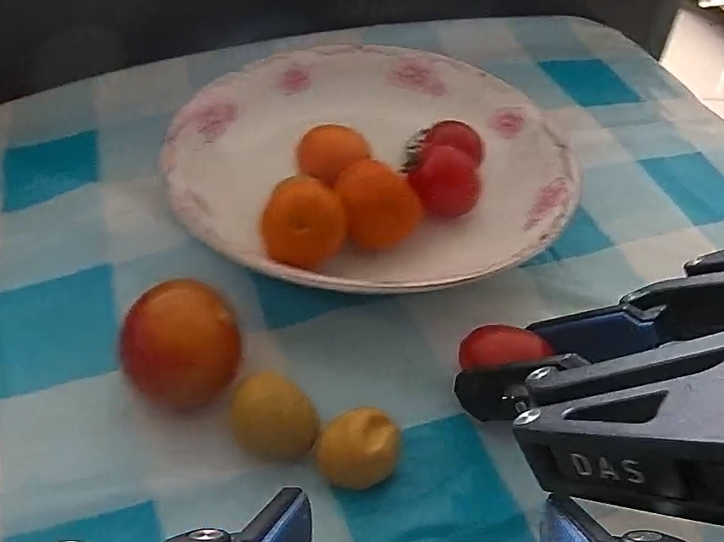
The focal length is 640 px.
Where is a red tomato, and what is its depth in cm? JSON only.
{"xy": [495, 343], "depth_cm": 21.1}
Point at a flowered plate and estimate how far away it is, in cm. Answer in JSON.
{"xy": [230, 145], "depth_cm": 27.5}
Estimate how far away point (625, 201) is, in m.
0.311
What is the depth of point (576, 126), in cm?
34.8
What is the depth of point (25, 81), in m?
0.294
